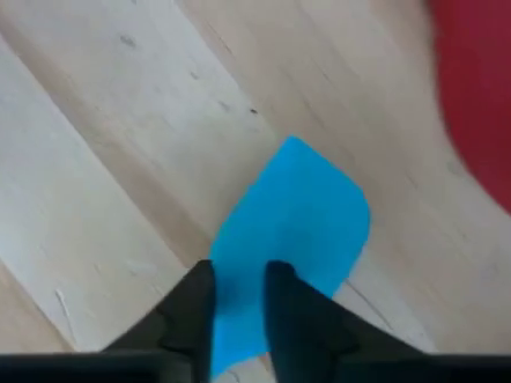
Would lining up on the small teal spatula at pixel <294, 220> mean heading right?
yes
